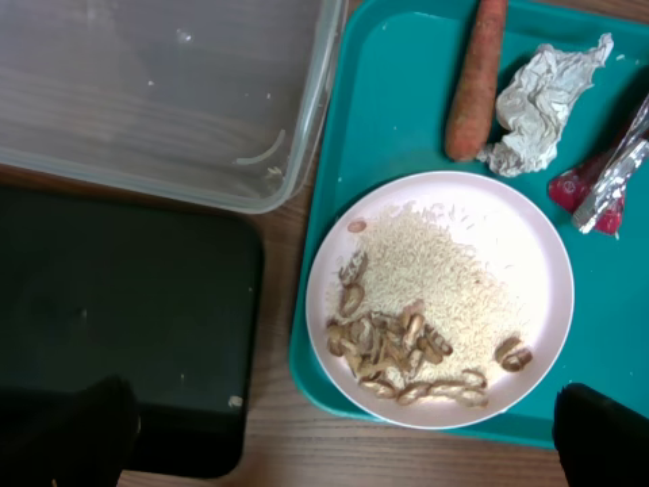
**Should someone behind the camera, looking the same way, grab the carrot @ <471, 115> with their right or left hand to avoid reaching across their body?**
right

**If I add a logo on one half, which half keeps it off the part of the plate @ <495, 222>, left or right?**
left

